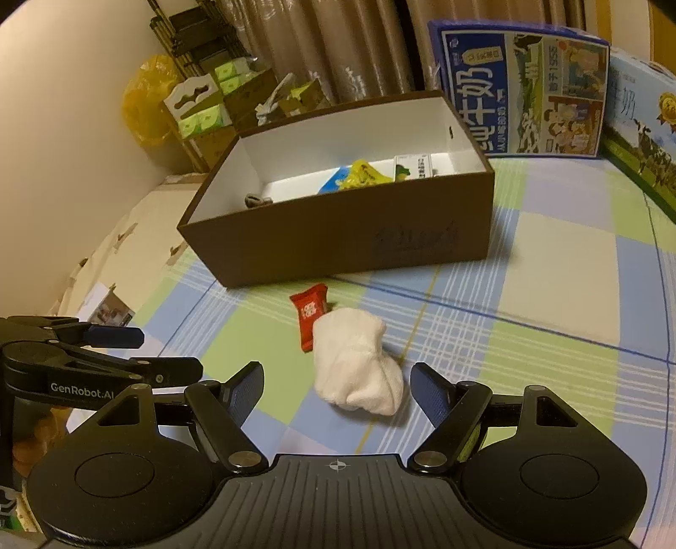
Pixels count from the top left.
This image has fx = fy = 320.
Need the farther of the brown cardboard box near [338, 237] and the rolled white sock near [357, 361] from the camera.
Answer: the brown cardboard box
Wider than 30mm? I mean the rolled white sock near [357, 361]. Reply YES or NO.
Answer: YES
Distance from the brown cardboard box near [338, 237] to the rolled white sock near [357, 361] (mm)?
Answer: 139mm
